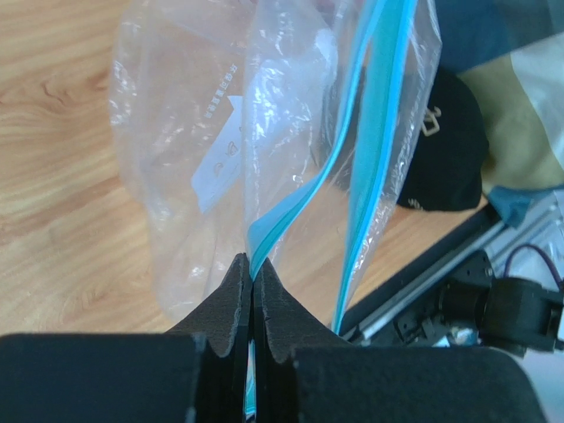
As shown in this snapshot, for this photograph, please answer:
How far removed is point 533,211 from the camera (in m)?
0.678

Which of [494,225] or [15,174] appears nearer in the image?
[15,174]

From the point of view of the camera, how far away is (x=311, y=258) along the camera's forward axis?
1.542ft

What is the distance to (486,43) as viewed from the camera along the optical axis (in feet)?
1.613

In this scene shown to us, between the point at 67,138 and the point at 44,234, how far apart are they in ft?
0.306

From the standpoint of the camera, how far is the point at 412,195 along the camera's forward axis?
19.90 inches

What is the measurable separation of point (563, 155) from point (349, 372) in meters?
0.593

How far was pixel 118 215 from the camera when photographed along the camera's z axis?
0.369 m

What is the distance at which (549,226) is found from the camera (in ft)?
2.283

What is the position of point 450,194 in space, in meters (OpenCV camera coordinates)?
(0.207, -0.021, 0.487)

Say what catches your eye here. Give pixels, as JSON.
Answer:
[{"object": "zipper", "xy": [379, 132]}]

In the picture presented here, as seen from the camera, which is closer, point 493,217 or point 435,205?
point 435,205

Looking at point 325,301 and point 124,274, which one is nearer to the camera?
point 124,274

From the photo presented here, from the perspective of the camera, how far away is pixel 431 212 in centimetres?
53.0

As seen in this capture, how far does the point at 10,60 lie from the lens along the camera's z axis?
1.079 feet

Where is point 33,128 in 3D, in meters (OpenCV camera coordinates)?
(-0.230, -0.077, 0.336)

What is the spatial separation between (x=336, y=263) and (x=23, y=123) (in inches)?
14.66

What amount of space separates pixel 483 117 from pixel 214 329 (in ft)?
1.822
